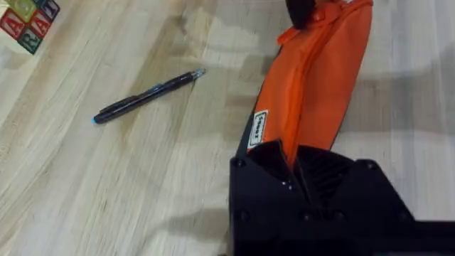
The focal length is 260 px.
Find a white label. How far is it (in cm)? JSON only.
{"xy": [257, 129], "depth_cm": 22.3}
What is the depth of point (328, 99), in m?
0.217
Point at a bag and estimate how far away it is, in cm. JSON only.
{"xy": [323, 85], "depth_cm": 21.5}
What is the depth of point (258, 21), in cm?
35.5
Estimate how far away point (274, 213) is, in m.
0.119
